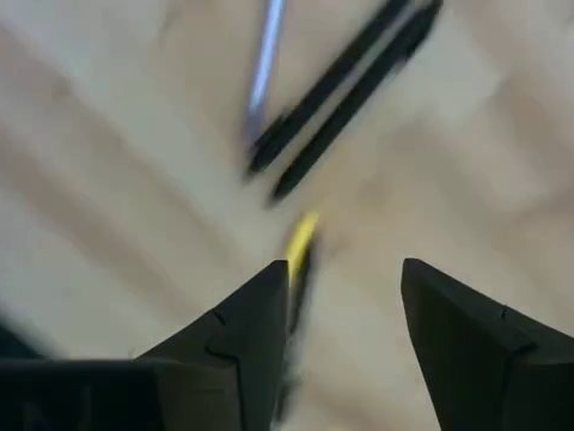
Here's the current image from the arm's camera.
depth of the yellow pen = 22.6 cm
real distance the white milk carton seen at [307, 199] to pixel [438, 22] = not in the image
measured distance pixel [377, 192] to pixel [572, 72] = 12.3 cm
pixel [110, 346] distance from viewpoint = 25.2 cm
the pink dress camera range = no pink dress in this image
